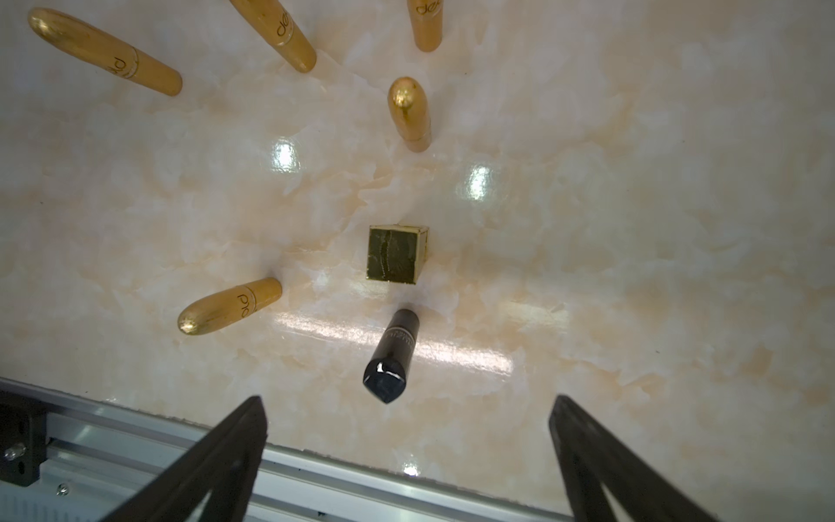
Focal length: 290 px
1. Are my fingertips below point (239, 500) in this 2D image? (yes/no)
no
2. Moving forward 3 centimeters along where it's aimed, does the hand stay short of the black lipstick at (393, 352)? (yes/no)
yes
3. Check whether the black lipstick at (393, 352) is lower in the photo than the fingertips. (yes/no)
no
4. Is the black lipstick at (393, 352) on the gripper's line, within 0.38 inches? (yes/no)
no
